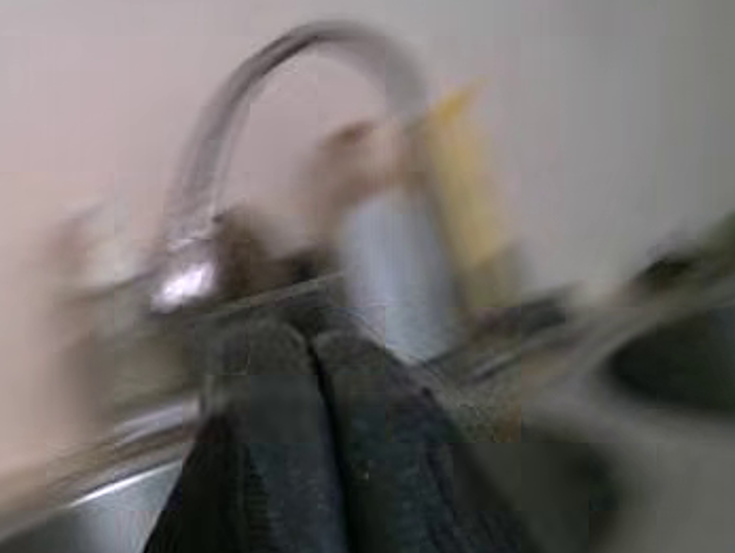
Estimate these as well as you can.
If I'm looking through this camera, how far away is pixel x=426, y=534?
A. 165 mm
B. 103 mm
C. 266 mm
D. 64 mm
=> D
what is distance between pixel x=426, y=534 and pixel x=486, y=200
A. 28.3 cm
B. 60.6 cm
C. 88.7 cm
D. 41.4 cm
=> B
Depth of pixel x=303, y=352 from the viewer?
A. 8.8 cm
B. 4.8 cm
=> A
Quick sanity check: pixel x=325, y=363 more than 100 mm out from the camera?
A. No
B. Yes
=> A
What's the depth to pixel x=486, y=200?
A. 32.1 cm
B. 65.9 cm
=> B
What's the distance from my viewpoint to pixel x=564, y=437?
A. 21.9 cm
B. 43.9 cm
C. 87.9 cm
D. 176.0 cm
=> B
